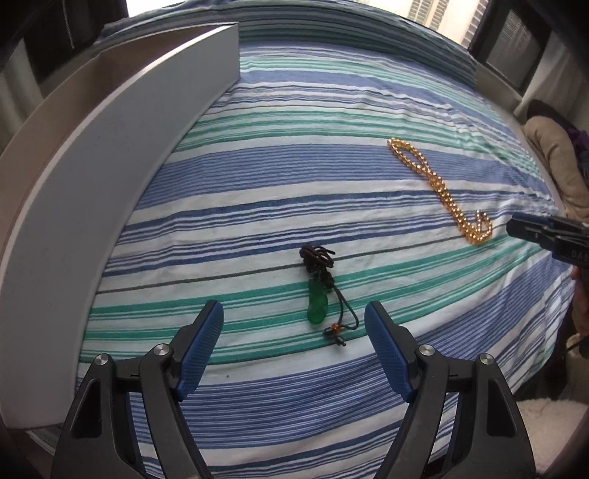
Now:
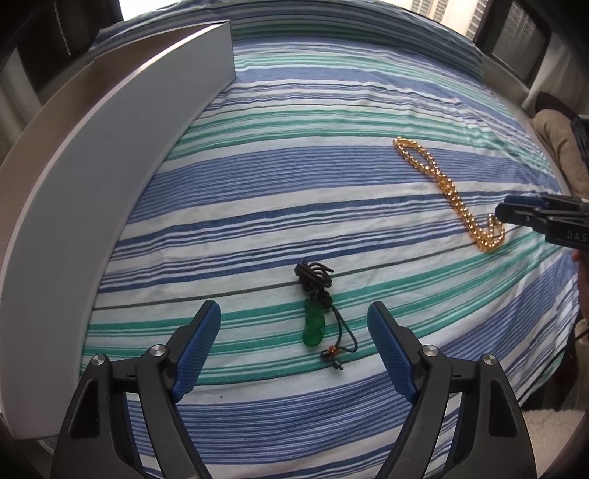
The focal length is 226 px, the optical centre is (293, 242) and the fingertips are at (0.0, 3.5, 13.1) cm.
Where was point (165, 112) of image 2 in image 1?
[175, 106]
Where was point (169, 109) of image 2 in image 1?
[179, 104]
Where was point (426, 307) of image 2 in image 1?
[419, 291]
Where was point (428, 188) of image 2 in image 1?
[420, 184]
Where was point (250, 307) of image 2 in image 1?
[257, 287]
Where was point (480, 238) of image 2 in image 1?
[469, 231]
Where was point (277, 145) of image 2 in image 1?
[280, 141]
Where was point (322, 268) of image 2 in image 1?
[325, 251]
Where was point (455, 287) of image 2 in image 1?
[446, 275]
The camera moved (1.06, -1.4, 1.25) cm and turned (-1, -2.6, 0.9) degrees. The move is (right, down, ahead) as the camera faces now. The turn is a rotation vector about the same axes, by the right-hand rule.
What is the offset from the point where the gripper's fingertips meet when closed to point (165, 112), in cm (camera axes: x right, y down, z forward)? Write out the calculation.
Same point in image 1: (175, 106)
Lens distortion: too large to triangulate
Depth ≈ 16.4 cm
Right of the camera ≈ -12.2 cm
Down from the camera ≈ -12.4 cm
Offset = (right, down, depth) − fingertips = (-12.2, -12.4, 16.4) − (0.0, 3.5, 13.1) = (-12.2, -15.9, 3.3) cm
Would the fingertips close on that exact spot? no
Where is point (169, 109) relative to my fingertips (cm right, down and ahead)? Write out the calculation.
Same point in image 1: (179, 104)
Lens distortion: too large to triangulate
Depth ≈ 16.8 cm
Right of the camera ≈ -12.0 cm
Down from the camera ≈ -12.9 cm
Offset = (right, down, depth) − fingertips = (-12.0, -12.9, 16.8) − (0.0, 3.5, 13.1) = (-12.0, -16.4, 3.7) cm
Would the fingertips close on that exact spot? no
